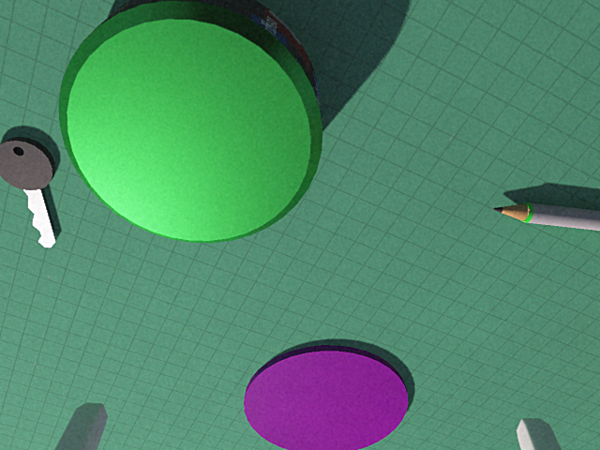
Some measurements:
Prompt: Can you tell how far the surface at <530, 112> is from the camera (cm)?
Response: about 20.3 cm

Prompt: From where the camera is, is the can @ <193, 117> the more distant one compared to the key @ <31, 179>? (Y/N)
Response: N

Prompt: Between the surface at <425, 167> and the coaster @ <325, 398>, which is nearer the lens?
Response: the surface at <425, 167>

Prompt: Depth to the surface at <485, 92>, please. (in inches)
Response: about 7.8 in

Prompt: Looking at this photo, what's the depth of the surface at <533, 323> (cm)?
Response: about 26.7 cm

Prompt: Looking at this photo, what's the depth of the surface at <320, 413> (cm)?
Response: about 30.0 cm

